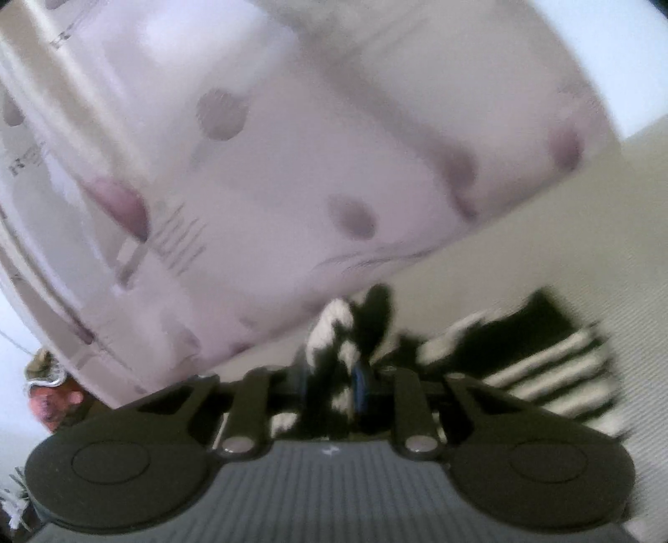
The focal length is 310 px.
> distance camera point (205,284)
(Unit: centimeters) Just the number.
47.6
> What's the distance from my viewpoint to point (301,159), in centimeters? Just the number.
35.7
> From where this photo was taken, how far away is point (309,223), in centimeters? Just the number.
40.9
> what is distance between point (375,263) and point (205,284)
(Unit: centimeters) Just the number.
27.3
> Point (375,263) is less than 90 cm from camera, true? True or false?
True
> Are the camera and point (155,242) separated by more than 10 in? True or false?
True
